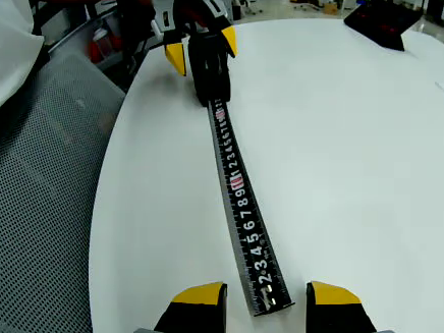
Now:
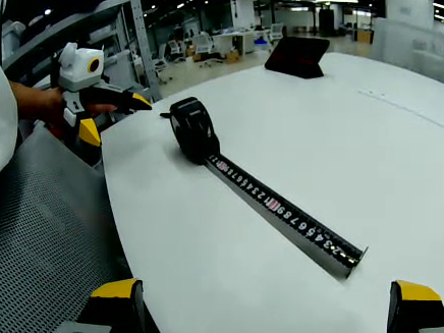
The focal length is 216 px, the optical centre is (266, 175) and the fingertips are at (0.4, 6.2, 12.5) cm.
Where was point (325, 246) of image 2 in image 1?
[255, 266]
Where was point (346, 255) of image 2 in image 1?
[272, 291]
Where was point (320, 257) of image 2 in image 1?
[243, 275]
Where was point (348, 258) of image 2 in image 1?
[272, 296]
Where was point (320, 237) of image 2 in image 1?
[258, 251]
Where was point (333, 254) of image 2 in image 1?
[257, 281]
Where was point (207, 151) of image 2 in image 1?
[215, 92]
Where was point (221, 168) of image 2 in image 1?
[218, 117]
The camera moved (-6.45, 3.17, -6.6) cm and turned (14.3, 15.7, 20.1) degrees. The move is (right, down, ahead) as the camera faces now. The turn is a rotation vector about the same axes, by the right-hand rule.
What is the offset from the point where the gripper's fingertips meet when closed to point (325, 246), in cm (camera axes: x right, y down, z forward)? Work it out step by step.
In image 1: (255, 266)
Lens distortion: small
Without the rotation = (255, 266) rotated by (-14.3, -15.7, -20.1) degrees = (238, 352)
Disparity in y = 352 - 246 = 106 px
Pixels from centre = 352 - 175 = 177 px
Depth = (focal length * move down - pixels from centre * move ahead) / disparity = (216 * 3.17 - 177 * (-6.6)) / 106 = (684.72 - (-1168.2)) / 106 = 1852.92 / 106 = 17.5 cm
Right of the camera: about 5.1 cm
Down from the camera: about 6.2 cm
Offset = (right, down, depth) - fingertips = (5.1, 6.2, 17.5) - (0.4, 6.2, 12.5) = (4.7, 0.0, 5.0) cm
Would closing now pinch that exact spot? no
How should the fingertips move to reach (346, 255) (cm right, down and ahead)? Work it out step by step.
In image 1: (272, 291)
Lens distortion: significant, but it mostly cancels in the depth
Without the rotation = (272, 291) rotated by (-14.3, -15.7, -20.1) degrees = (267, 372)
Disparity in y = 372 - 255 = 117 px
Pixels from centre = 372 - 175 = 197 px
Depth = (focal length * move down - pixels from centre * move ahead) / disparity = (216 * 3.17 - 197 * (-6.6)) / 117 = (684.72 - (-1300.2)) / 117 = 1984.92 / 117 = 17.0 cm
Right of the camera: about 6.9 cm
Down from the camera: about 6.9 cm
Offset = (right, down, depth) - fingertips = (6.9, 6.9, 17.0) - (0.4, 6.2, 12.5) = (6.5, 0.7, 4.5) cm
Would closing now pinch that exact spot? no
